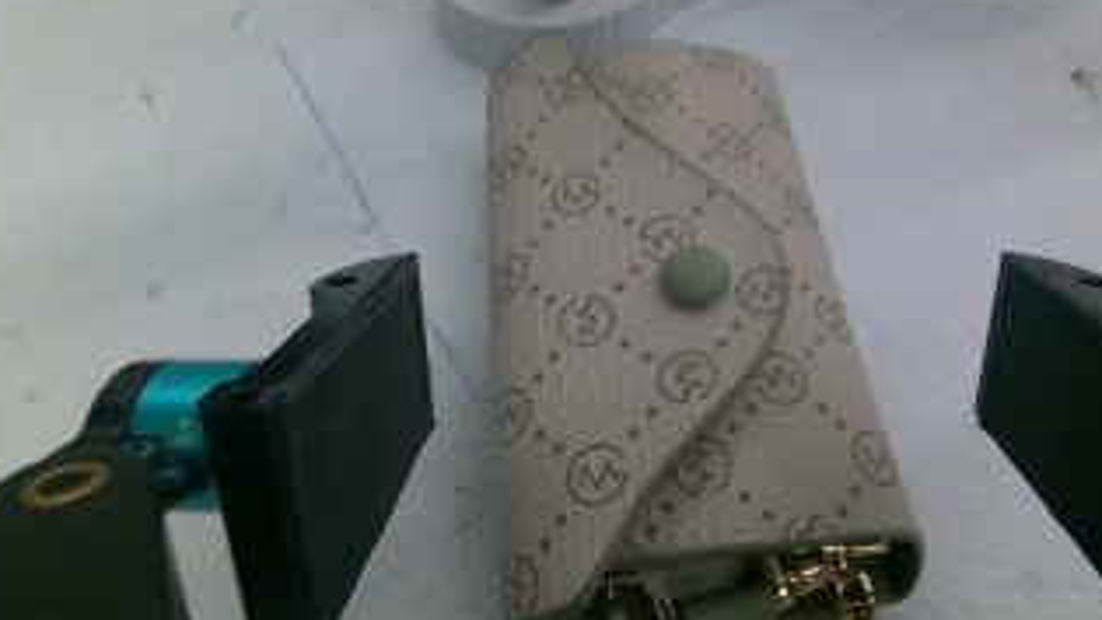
Suppose the image is rotated 180 degrees. Which of the beige monogrammed key pouch or the grey-green snap button near x=694, y=267 would end up nearer the top edge? Format: JSON
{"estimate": "the beige monogrammed key pouch"}
If both sat the same distance from one lamp, which of the grey-green snap button near x=694, y=267 or the beige monogrammed key pouch would cast the smaller shadow? Format: JSON
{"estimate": "the grey-green snap button"}
In a smallest-to-largest lineup, would putting the beige monogrammed key pouch after the grey-green snap button near x=694, y=267 be a mistake? Format: JSON
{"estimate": "no"}
